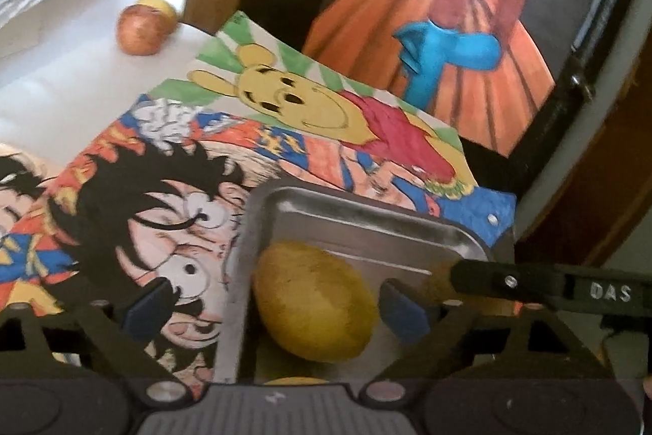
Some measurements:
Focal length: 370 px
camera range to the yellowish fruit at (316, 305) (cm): 15.9
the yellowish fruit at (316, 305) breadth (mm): 62
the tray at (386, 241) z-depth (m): 0.272
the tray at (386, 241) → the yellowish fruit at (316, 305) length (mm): 132
